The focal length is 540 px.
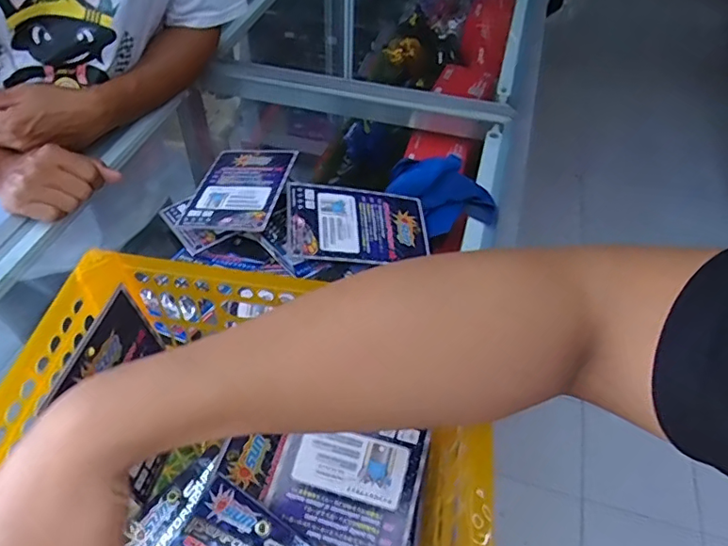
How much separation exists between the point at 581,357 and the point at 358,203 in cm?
39.4

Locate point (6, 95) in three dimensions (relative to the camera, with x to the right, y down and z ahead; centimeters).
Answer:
(-43.5, -21.6, 62.7)

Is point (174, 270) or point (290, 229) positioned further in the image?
point (290, 229)

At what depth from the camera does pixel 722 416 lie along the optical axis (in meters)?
0.212

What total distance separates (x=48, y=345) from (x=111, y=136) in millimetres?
534

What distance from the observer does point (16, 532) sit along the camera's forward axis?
0.739 ft

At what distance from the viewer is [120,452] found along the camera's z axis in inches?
9.18

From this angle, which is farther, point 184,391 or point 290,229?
point 290,229

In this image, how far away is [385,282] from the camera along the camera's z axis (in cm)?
25.9

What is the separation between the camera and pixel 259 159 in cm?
66.6

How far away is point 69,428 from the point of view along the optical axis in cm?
22.6

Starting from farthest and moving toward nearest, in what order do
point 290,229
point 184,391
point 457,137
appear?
point 457,137 > point 290,229 > point 184,391

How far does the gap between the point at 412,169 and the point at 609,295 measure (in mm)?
449

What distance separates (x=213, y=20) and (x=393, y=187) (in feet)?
1.376

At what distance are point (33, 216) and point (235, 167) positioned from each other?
25.0 centimetres

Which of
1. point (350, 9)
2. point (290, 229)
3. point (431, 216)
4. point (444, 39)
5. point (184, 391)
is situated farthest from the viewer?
point (350, 9)

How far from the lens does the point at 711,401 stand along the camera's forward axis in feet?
0.705

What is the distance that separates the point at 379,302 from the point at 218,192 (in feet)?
1.369

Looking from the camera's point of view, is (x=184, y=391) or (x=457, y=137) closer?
(x=184, y=391)

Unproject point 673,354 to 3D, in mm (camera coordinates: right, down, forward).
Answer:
(125, 33, 228)

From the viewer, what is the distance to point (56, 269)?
0.841 metres

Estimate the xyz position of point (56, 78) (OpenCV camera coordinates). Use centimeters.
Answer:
(-40.2, -25.4, 67.6)

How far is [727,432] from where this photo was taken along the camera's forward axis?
213 mm
